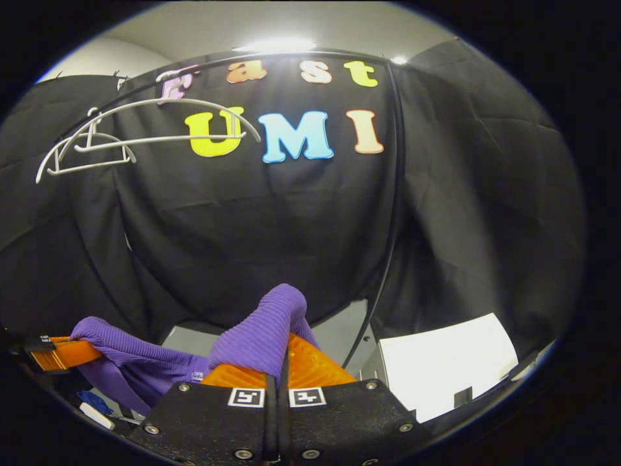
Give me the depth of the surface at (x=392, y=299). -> I'd estimate 125.7 cm.
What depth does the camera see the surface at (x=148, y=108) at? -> The depth is 76.9 cm.
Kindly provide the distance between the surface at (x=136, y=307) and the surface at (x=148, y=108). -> roughly 144.7 cm
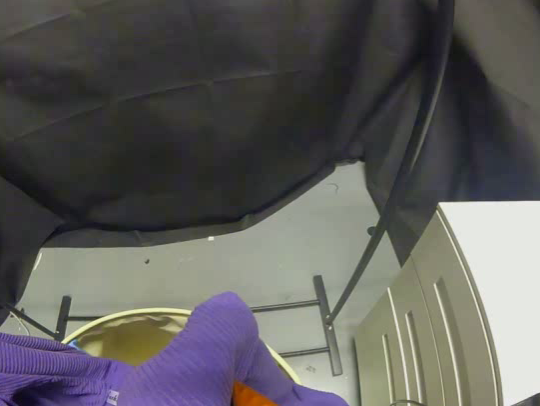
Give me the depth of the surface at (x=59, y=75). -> I'd estimate 74.9 cm.
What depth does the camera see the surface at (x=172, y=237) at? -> The depth is 109.8 cm.
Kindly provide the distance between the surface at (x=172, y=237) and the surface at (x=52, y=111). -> roughly 65.3 cm
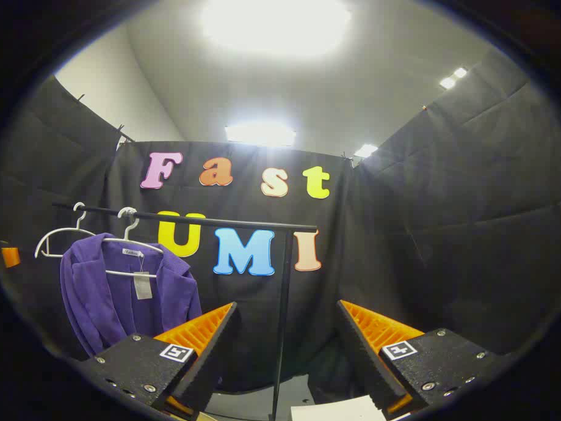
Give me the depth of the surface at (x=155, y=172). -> I'd estimate 128.2 cm.
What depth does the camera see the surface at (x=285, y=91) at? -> The depth is 241.8 cm.
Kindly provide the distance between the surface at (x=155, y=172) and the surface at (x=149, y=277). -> roughly 117.3 cm
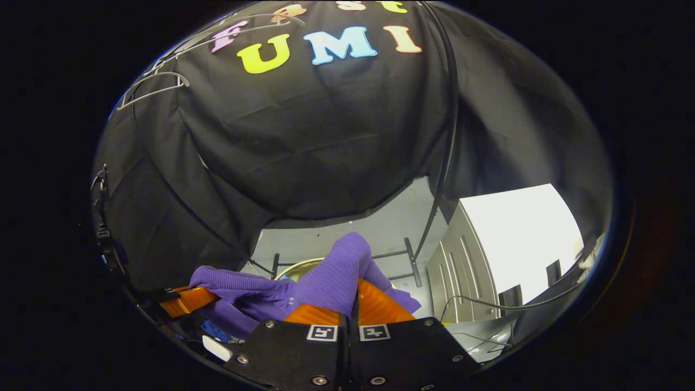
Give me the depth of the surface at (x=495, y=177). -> I'd estimate 66.3 cm.
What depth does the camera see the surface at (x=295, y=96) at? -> The depth is 79.3 cm.
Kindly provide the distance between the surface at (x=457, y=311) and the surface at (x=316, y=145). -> roughly 114.0 cm
